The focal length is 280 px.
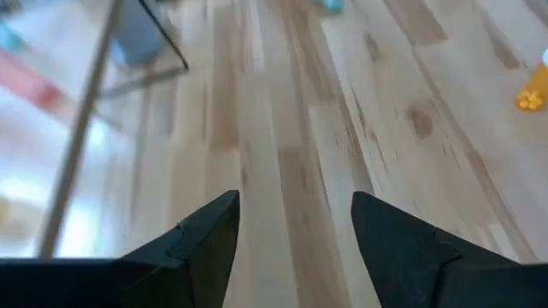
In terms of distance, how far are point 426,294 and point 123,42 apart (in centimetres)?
50.5

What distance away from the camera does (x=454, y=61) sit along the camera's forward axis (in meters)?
0.30

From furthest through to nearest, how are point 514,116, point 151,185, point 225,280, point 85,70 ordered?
point 151,185 → point 514,116 → point 85,70 → point 225,280

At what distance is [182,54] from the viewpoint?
45.3 cm

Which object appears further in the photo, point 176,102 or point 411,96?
point 176,102

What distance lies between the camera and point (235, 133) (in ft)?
1.13

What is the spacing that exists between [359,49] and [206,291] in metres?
0.35

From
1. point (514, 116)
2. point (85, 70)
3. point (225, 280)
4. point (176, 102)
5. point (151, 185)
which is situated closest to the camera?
point (225, 280)

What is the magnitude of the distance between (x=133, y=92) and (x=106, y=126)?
0.07m

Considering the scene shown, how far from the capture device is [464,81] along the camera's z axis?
0.29 metres

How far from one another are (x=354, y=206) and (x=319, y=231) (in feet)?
0.54

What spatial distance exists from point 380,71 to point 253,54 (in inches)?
7.05

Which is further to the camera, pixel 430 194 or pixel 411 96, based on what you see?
pixel 411 96

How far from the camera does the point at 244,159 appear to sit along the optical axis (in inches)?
12.69

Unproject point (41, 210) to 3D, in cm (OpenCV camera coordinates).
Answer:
(-13.8, 3.4, 16.5)

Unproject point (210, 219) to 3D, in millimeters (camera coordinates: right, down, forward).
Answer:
(-17, 18, 77)

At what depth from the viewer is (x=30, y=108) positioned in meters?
0.22

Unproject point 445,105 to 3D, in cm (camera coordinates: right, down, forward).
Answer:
(17.5, -5.0, 28.4)

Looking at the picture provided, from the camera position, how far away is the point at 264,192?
0.30 m

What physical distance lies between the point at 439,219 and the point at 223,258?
221 mm

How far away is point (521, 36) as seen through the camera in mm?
297

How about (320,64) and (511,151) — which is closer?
(511,151)

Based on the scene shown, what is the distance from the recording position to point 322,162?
293mm
